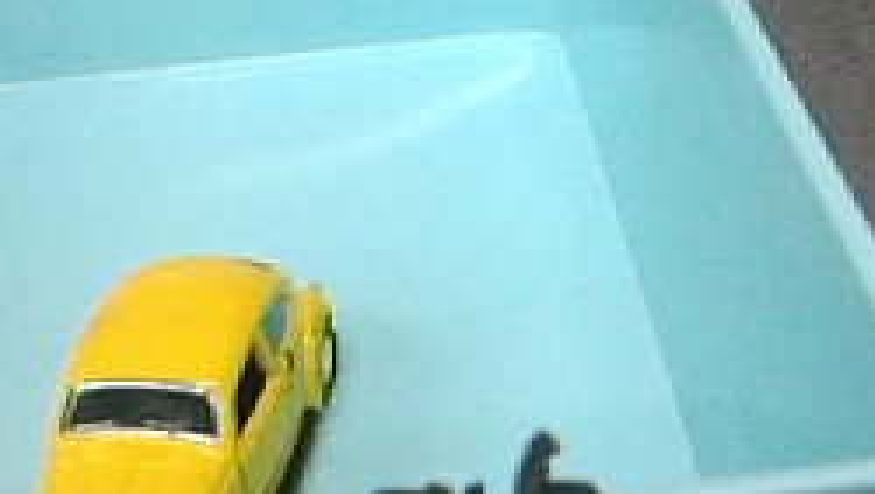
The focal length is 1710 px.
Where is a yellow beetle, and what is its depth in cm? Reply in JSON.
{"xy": [201, 373], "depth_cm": 31.8}
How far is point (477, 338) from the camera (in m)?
0.384
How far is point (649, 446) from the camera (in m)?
0.350
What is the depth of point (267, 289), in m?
0.343
